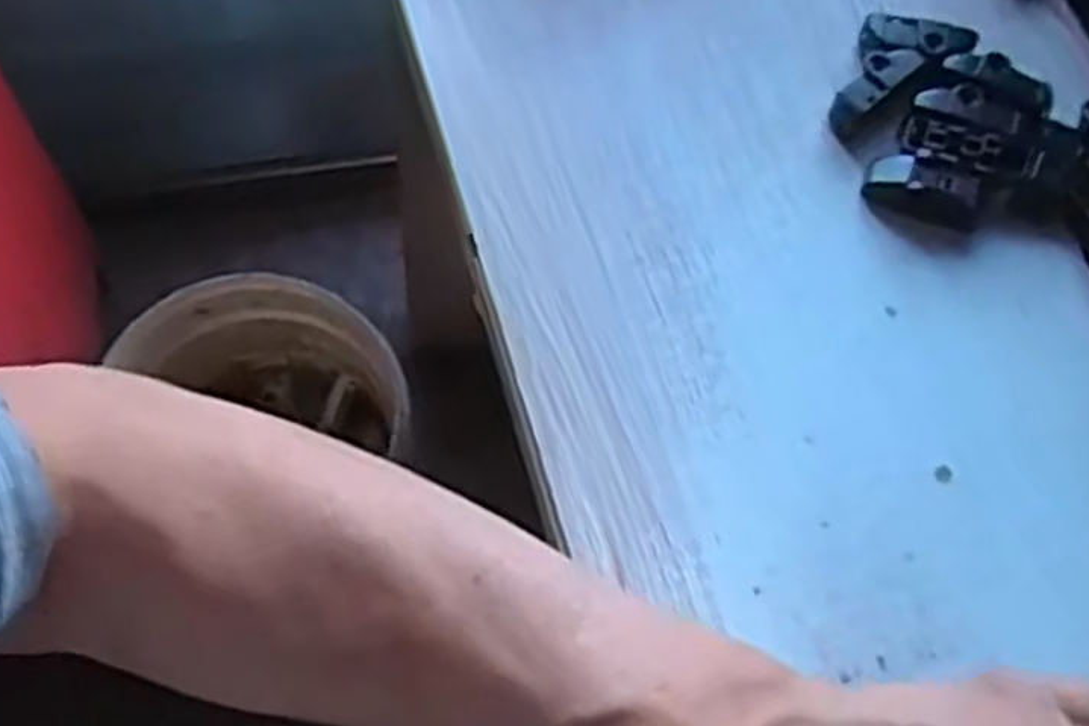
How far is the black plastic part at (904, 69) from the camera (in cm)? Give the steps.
Edges: (833, 136), (972, 29)
Physical span ≈ 7.2 cm
Apparent span = √((972 - 833)² + (136 - 29)²) = 175 px
Focal length ≈ 1100 px
Depth = focal length × physical span / apparent span = 1100 × 7.2 / 175 = 45.3 cm
